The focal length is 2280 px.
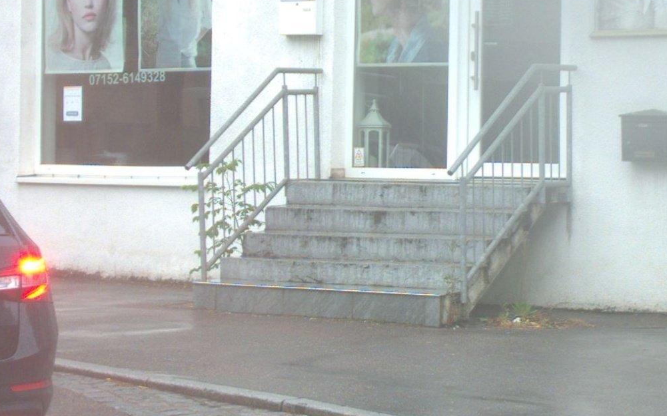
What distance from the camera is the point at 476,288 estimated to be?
1569 cm

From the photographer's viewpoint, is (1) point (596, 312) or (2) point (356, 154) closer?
(1) point (596, 312)

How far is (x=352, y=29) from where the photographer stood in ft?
59.3

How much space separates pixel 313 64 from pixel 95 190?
2509mm

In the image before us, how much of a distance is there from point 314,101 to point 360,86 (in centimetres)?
40

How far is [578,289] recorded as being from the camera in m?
16.9

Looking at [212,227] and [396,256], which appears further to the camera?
[212,227]

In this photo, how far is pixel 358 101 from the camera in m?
18.1

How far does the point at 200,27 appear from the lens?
1918 centimetres

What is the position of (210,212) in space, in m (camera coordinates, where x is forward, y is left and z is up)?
(18.91, 1.02, -0.04)

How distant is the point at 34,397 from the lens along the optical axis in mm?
8700

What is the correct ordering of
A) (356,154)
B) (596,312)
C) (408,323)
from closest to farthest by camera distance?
1. (408,323)
2. (596,312)
3. (356,154)

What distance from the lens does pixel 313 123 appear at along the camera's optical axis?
18.3 metres

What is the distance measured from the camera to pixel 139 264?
1929 cm

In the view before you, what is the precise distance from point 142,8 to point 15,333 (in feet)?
37.1

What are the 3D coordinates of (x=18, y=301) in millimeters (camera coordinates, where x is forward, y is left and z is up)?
(8649, 1193, -354)

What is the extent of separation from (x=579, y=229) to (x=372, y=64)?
2392 millimetres

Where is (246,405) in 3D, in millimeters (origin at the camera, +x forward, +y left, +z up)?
(11911, 456, -1026)

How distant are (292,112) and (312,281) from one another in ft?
7.12

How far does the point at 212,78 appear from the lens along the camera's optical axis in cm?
1873

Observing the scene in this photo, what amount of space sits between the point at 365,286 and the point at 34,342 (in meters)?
7.71

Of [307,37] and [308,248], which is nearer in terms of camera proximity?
[308,248]

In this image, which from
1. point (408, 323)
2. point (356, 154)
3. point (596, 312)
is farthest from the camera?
point (356, 154)
